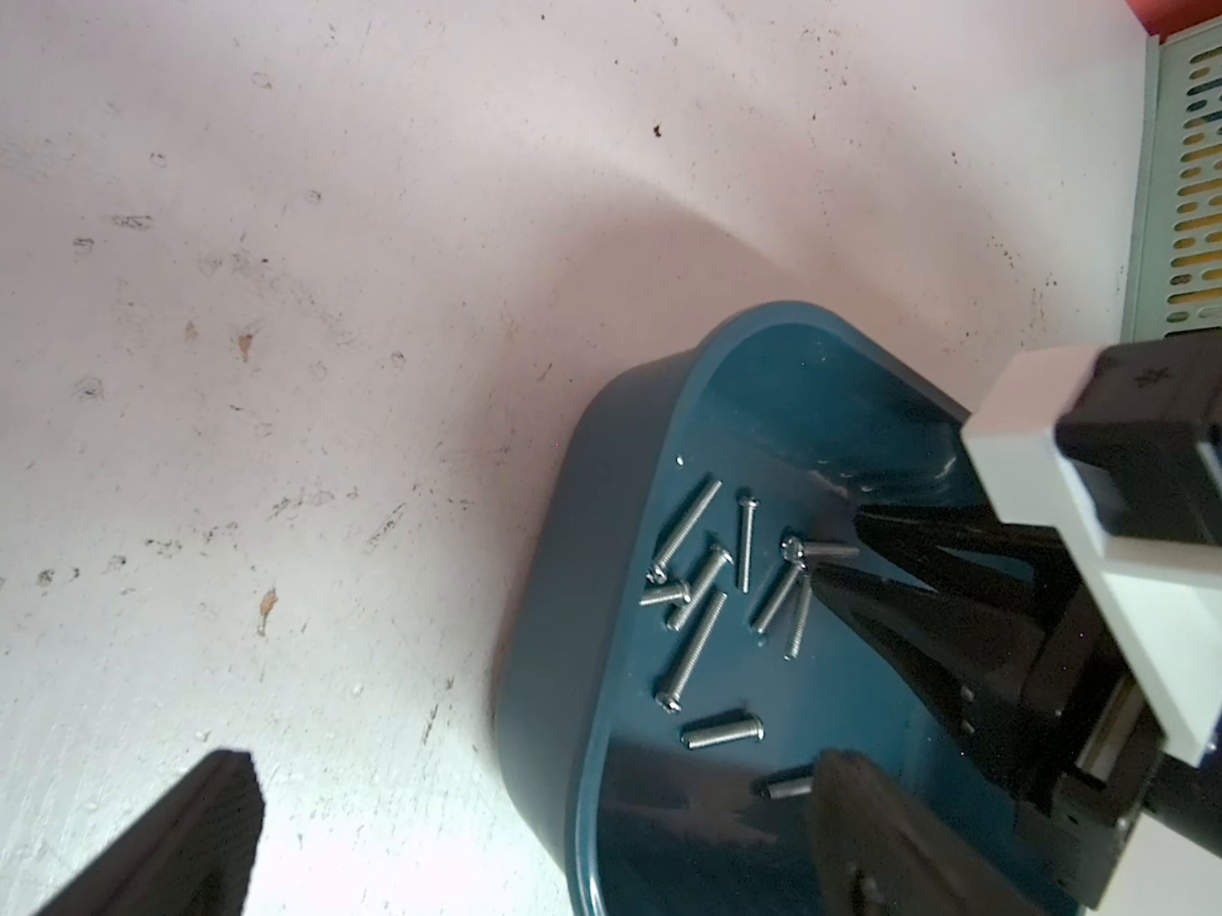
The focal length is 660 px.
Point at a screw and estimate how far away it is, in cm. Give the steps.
Position in the image: (674, 683)
Opposite edges: (664, 708), (714, 592)
Apparent span = sqrt((714 - 664)^2 + (708 - 592)^2) = 126 px
Real span: about 4.2 cm
Depth = focal length * real span / apparent span = 660 * 4.2 / 126 = 22.0 cm
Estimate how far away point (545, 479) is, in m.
0.209
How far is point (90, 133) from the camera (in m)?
0.152
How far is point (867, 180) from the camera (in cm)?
29.8
